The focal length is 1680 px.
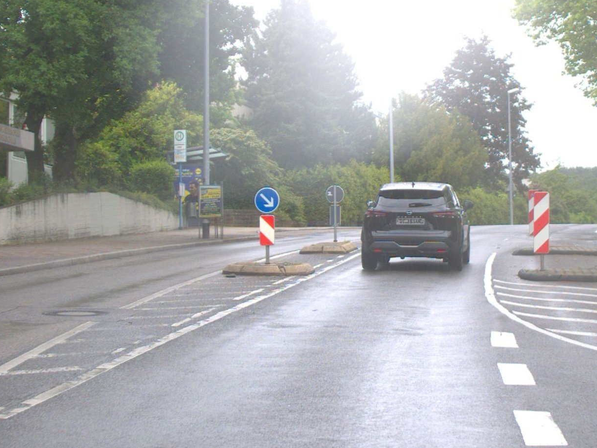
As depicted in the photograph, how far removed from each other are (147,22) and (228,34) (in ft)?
28.7

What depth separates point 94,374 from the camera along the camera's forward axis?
13.7 metres

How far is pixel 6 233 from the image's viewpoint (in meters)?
39.3

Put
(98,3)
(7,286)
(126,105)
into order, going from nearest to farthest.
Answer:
(7,286), (98,3), (126,105)

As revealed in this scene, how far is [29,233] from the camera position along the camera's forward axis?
41.0m

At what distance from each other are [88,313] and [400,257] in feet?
35.4

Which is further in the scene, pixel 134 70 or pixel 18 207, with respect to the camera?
pixel 134 70

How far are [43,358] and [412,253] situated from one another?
15.4 metres

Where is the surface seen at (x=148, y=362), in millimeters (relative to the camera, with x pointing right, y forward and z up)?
(-1296, 14519, -1185)

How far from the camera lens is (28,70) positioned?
4146 cm

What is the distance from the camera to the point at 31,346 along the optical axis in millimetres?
15504

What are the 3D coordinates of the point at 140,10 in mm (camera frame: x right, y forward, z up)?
(-4126, 43742, 5531)

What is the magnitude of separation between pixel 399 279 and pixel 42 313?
9.90 m

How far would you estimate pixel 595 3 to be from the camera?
58239 millimetres

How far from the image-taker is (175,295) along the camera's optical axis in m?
23.2

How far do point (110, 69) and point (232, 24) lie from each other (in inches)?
240

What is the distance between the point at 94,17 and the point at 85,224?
6.60 meters

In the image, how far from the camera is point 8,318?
18.5 m

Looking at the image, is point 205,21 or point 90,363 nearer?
point 90,363

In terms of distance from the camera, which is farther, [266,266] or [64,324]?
[266,266]

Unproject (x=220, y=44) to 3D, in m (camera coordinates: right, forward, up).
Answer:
(-2.45, 52.62, 5.57)

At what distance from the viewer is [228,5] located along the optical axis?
44.0 metres

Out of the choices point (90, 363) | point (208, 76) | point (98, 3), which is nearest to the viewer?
point (90, 363)
